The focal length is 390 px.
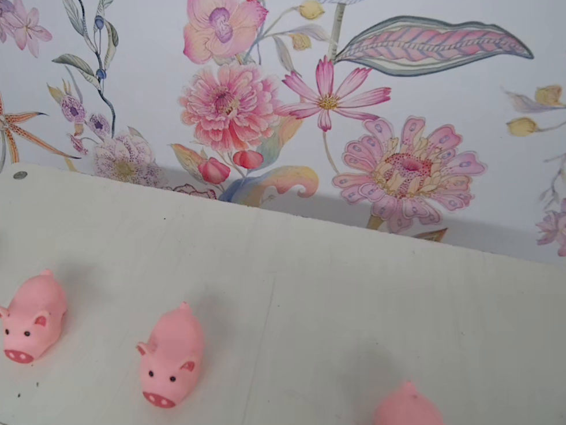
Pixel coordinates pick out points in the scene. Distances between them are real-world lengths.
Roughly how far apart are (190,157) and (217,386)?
1.165 ft

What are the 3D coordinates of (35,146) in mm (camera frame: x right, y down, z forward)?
(-373, -94, 530)

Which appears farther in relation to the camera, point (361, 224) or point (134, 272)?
point (361, 224)

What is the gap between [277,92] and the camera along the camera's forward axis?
44.2cm

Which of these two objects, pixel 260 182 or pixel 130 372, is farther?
pixel 260 182

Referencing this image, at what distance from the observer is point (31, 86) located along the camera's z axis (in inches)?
18.58

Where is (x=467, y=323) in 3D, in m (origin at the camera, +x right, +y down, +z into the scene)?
(0.108, 0.064, 0.259)

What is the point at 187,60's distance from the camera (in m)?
0.430

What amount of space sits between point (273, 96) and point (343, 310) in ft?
0.873

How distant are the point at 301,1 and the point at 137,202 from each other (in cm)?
23.6

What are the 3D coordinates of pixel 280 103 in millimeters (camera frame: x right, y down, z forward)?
(-8, -113, 450)

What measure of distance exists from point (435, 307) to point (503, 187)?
0.869 feet

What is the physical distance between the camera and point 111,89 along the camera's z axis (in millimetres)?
463

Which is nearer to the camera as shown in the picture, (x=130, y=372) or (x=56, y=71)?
(x=130, y=372)

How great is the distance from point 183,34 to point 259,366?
341 mm

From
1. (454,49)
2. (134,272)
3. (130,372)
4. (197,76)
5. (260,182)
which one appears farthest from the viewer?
(260,182)

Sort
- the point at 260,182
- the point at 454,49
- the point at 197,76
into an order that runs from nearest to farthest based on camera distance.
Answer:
the point at 454,49 < the point at 197,76 < the point at 260,182

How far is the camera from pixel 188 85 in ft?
1.472

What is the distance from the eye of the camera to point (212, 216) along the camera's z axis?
305mm

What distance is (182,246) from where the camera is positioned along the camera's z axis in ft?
0.906

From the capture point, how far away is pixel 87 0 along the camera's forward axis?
0.404 m

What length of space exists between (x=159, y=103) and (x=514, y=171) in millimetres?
399

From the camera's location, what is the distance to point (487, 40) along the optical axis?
0.394m
